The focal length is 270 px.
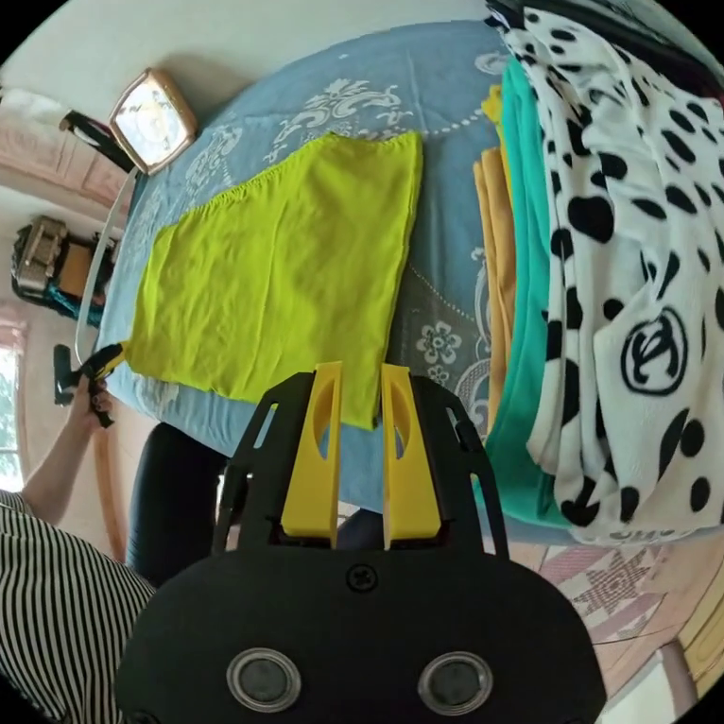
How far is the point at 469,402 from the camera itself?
234mm

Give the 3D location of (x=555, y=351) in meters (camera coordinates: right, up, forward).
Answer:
(0.095, 0.006, 0.111)

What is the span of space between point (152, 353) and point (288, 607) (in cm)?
60.9

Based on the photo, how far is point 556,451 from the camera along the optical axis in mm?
97

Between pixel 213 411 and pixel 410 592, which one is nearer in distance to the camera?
pixel 410 592

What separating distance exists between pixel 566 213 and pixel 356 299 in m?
0.214

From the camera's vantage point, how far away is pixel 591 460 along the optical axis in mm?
83

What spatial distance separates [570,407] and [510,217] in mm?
199

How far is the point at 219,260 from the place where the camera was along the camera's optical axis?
0.422 m

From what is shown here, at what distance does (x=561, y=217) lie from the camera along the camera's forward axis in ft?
0.363

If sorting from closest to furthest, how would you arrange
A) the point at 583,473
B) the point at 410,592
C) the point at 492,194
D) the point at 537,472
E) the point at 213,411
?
the point at 410,592 < the point at 583,473 < the point at 537,472 < the point at 492,194 < the point at 213,411

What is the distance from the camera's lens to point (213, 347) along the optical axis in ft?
1.262

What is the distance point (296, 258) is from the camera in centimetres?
32.1

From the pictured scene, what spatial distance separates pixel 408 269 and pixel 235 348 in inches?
10.20

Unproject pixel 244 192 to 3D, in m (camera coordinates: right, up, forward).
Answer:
(-0.227, 0.329, 0.426)

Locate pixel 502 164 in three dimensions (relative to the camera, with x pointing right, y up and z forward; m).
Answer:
(0.144, 0.206, 0.208)

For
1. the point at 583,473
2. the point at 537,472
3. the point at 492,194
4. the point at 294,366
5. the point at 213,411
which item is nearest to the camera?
the point at 583,473

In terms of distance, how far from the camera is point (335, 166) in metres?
0.304

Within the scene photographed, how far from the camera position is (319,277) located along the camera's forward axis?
30.4 cm

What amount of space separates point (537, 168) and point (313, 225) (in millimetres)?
262

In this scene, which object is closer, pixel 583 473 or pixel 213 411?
pixel 583 473

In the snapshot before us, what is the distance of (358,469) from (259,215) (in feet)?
1.373

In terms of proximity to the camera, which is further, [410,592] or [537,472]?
[537,472]
